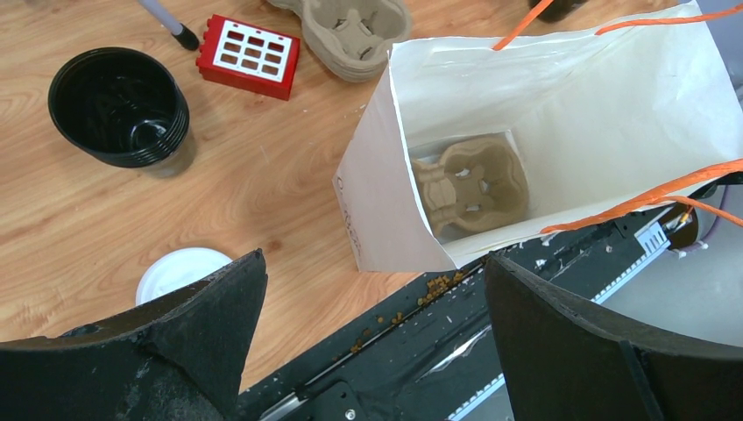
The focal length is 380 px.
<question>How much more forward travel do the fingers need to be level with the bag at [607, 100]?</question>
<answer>The fingertips would draw level with the bag at [607, 100] after a forward move of 18.3 cm.</answer>
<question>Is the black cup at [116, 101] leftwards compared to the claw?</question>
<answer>yes</answer>
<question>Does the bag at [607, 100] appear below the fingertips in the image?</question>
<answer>No.</answer>
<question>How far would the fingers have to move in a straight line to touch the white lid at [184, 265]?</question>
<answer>From the fingertips, the distance to the white lid at [184, 265] comes to 28.9 cm.</answer>
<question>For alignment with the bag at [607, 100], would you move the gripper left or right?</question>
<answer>To reach the bag at [607, 100], the hand has to go right.</answer>
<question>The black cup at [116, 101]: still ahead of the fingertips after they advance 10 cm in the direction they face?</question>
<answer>yes</answer>
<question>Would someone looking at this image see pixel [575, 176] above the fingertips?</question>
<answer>Yes.</answer>
